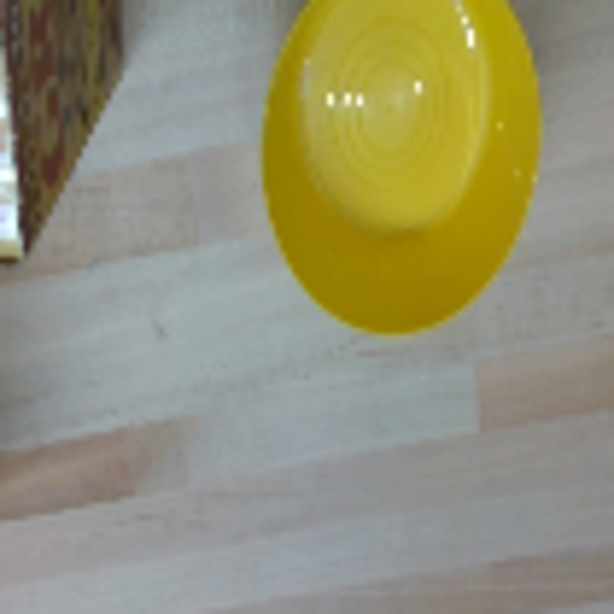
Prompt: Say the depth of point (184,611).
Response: 44.9 cm

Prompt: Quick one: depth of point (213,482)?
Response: 41.2 cm

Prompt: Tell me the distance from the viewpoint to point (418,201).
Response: 34.0 cm

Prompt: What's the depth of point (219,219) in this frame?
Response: 35.1 cm

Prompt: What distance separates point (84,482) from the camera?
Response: 41.2 cm

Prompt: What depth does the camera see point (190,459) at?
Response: 40.6 cm

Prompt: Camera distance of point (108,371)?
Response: 38.4 cm

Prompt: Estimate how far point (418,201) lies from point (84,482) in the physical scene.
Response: 22.1 cm

